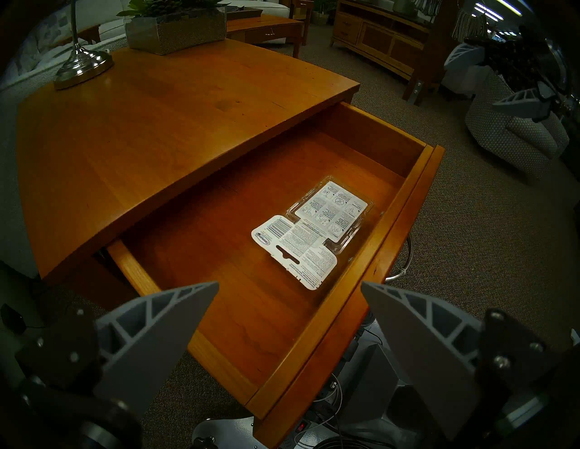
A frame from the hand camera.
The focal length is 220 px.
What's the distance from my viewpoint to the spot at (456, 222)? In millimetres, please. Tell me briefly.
Around 1088mm.
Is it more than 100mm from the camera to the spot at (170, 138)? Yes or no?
Yes
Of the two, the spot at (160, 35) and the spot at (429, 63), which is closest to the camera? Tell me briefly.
The spot at (160, 35).
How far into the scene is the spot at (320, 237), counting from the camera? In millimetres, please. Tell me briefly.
Roughly 274mm from the viewpoint.
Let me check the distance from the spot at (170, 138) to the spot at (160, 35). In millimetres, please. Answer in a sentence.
It's about 368mm.
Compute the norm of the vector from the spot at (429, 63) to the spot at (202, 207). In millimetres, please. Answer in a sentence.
It comes to 2381mm.
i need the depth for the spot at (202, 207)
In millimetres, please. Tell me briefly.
Roughly 313mm from the viewpoint.
